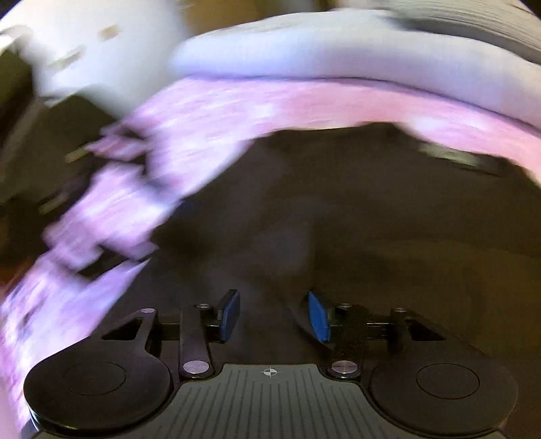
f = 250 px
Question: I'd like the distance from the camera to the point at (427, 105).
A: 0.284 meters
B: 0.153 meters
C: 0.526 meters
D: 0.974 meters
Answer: A

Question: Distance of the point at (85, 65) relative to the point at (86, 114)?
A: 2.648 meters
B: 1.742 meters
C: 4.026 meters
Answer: B

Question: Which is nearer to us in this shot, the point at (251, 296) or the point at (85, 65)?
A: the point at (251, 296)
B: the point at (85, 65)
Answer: A

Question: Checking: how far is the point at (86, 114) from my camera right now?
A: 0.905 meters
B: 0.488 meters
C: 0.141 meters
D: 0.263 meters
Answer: C

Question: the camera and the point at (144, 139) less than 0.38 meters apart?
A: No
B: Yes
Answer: B

